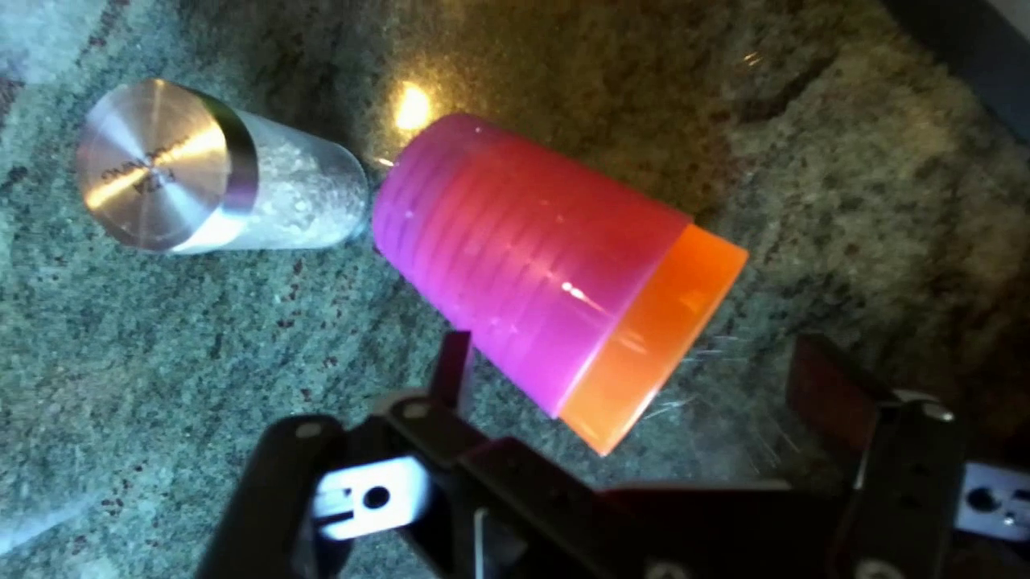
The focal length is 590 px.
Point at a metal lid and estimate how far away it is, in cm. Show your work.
Location: (166, 163)
Endpoints: (80, 143), (255, 193)
Span in the image = √((255 - 80)² + (193 - 143)²) = 182 px
Actual span ≈ 4.5 cm
Depth = focal length · actual span / span in the image = 590 · 4.5 / 182 = 14.6 cm
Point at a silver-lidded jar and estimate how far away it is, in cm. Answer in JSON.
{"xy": [205, 179], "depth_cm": 14.9}
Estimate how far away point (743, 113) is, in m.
0.213
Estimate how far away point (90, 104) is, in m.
0.252
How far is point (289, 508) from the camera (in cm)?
8.8
